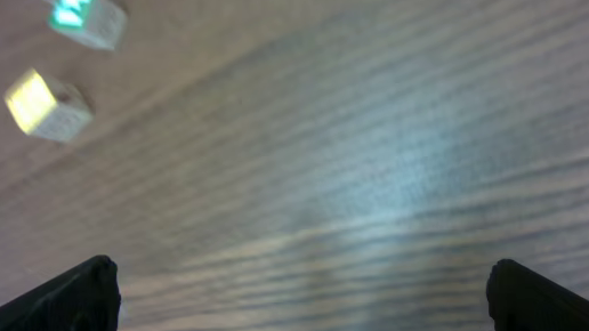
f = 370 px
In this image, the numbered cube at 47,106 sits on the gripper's left.
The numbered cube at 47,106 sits 231 millimetres from the camera.
